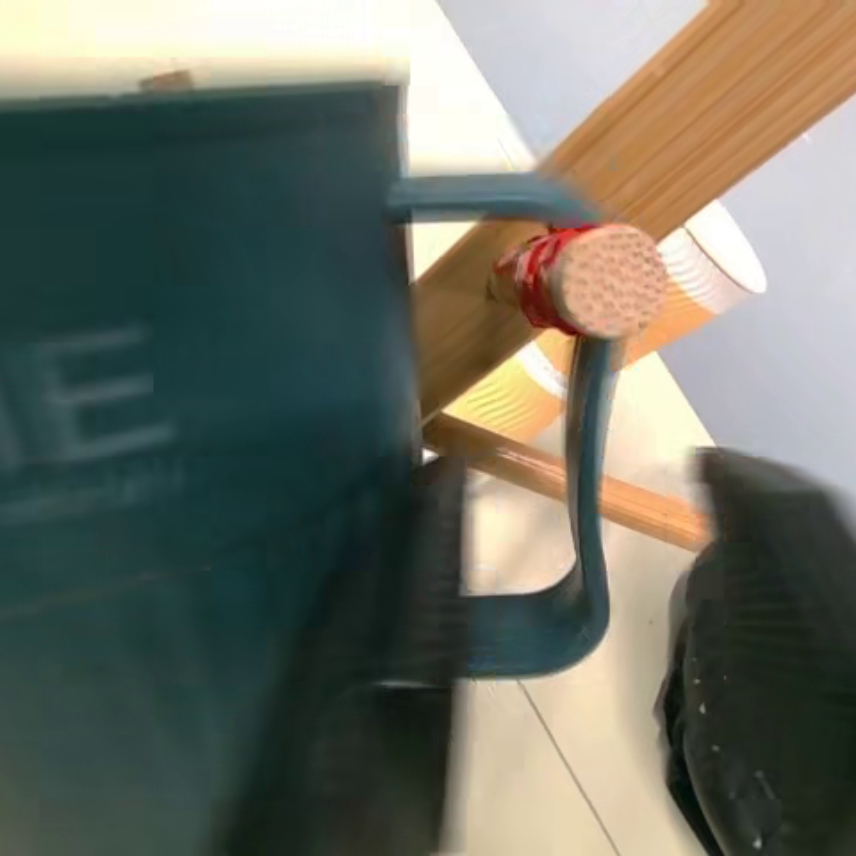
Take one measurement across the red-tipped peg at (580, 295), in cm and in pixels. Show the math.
True span ≈ 1.2 cm
Opposite edges: (580, 227), (580, 336)
Span in the image = 336 - 227 = 109 px
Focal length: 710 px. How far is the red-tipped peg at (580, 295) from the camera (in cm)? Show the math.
Distance from the camera = focal length × true span / span in the image = 710 × 1.2 / 109 = 7.8 cm
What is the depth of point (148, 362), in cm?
6.3
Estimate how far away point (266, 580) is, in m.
0.081
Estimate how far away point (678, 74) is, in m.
0.113
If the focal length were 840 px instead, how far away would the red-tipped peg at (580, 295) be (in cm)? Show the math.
Distance from the camera = focal length × true span / span in the image = 840 × 1.2 / 109 = 9.2 cm
